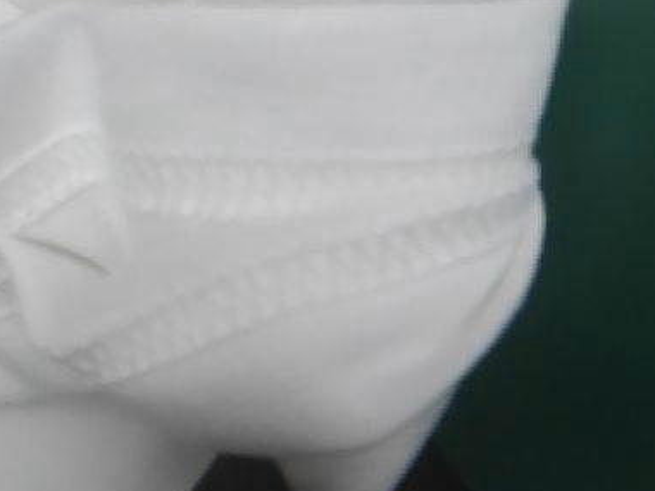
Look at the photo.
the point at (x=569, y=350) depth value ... 11.6 centimeters
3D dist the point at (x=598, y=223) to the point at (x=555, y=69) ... 2.1 centimeters
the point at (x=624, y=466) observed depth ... 11.7 centimeters
